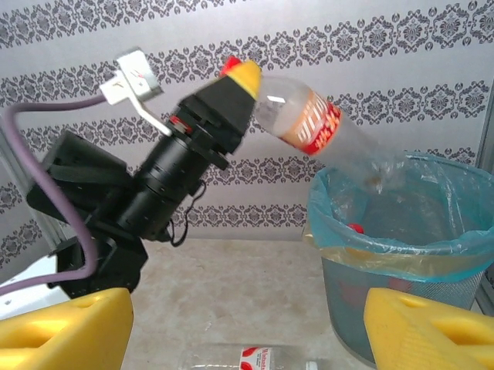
distance, fingertips to the blue-lined bin near 401,255	11.6 inches.
